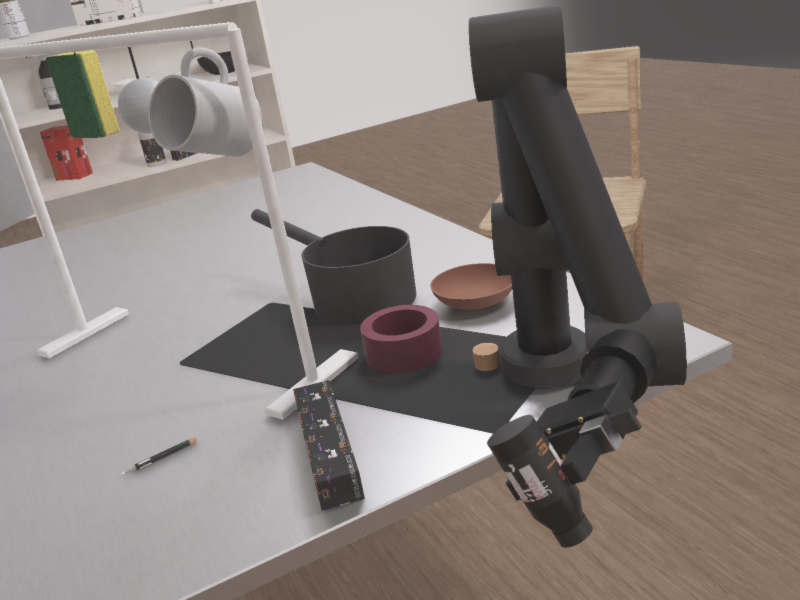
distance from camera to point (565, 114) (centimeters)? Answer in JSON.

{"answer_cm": 81.6}

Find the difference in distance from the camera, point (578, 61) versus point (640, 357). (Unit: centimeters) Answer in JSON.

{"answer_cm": 161.5}

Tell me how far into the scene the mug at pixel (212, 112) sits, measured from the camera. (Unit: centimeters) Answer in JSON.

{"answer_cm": 90.2}

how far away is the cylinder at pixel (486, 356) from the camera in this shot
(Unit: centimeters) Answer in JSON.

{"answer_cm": 102.2}

